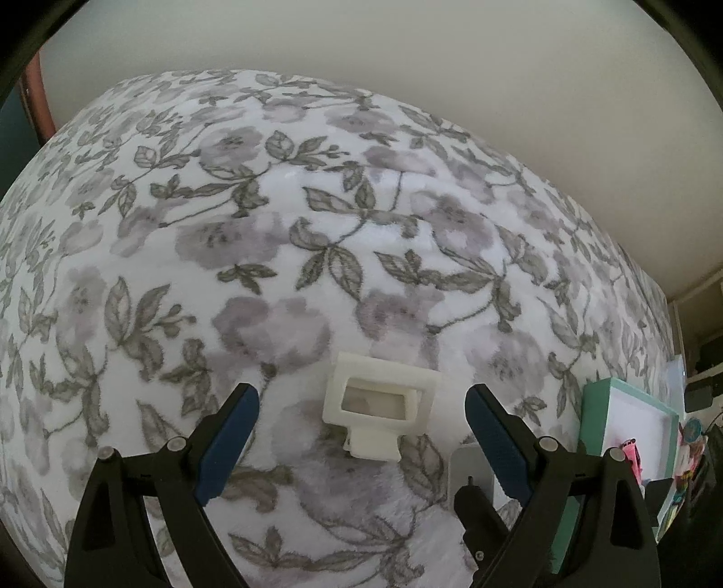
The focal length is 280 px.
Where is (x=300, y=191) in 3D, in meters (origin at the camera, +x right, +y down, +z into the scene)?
(-0.045, -0.090, 0.192)

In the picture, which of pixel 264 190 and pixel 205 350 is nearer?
pixel 205 350

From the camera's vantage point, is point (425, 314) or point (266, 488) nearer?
point (266, 488)

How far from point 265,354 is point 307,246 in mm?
72

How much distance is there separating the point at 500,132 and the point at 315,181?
28.6cm

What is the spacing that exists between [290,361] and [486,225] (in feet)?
0.585

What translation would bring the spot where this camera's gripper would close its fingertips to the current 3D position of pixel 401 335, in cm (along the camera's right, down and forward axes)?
(2.5, -2.0, 3.4)

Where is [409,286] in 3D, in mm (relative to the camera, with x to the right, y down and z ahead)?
(32, -16, 177)

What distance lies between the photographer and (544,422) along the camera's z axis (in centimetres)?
16.1

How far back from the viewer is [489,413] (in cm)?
8.7

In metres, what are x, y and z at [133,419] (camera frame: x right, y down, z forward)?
(-0.131, 0.063, 0.111)

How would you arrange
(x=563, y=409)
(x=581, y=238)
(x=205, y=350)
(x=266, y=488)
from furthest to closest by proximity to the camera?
(x=581, y=238), (x=563, y=409), (x=205, y=350), (x=266, y=488)

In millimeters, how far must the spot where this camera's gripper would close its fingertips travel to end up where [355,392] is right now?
17

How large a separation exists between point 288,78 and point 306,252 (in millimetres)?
303

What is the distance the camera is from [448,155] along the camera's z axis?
0.249 metres

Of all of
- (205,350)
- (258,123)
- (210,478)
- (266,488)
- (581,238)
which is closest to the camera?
(210,478)

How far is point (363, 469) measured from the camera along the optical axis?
131 mm

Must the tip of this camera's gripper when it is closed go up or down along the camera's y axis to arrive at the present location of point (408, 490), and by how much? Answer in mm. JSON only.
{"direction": "down", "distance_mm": 66}

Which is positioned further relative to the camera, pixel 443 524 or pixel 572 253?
pixel 572 253

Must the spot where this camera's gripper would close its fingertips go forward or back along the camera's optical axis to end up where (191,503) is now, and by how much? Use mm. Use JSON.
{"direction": "back", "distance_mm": 84}

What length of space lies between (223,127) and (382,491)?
331 mm

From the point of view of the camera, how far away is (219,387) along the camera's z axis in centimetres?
13.2

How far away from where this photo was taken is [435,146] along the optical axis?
251 millimetres

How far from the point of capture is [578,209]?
0.938 feet

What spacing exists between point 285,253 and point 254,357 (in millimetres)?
68

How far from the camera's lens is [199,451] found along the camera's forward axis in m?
0.065

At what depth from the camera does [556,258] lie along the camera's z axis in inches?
8.91
